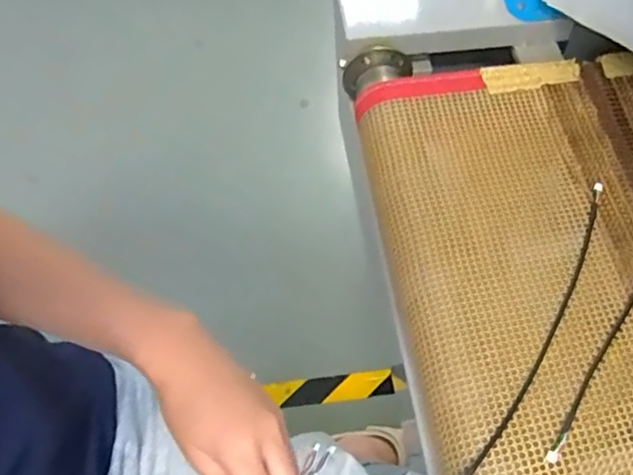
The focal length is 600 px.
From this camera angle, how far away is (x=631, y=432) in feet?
1.176

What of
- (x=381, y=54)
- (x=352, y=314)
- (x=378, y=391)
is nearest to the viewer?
(x=381, y=54)

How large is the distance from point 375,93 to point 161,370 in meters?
0.305

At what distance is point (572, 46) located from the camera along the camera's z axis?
1.858ft

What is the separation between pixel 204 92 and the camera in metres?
2.249

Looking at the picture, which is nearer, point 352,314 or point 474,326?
point 474,326

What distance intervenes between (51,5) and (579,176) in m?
2.154

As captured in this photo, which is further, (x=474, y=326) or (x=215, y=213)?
(x=215, y=213)

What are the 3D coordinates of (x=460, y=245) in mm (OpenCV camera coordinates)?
(110, 6, 449)

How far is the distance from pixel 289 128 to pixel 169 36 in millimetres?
493

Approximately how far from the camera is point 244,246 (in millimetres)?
2307

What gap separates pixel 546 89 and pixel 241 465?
40.0 centimetres

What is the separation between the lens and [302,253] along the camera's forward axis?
7.428ft

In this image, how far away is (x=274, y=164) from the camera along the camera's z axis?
2.288 metres

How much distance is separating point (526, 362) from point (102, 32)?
216.2 cm

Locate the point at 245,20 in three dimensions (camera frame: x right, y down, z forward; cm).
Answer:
(-22.5, -73.1, 217.7)

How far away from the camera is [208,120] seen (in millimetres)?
2284

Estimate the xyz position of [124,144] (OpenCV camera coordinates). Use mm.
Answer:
(-670, -325, 2327)

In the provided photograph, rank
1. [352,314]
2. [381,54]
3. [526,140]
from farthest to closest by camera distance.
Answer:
[352,314] > [381,54] > [526,140]

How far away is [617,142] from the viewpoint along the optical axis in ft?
1.585

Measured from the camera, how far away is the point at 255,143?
2289 millimetres

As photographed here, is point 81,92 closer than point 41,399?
No

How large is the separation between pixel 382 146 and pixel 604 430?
28.0 centimetres
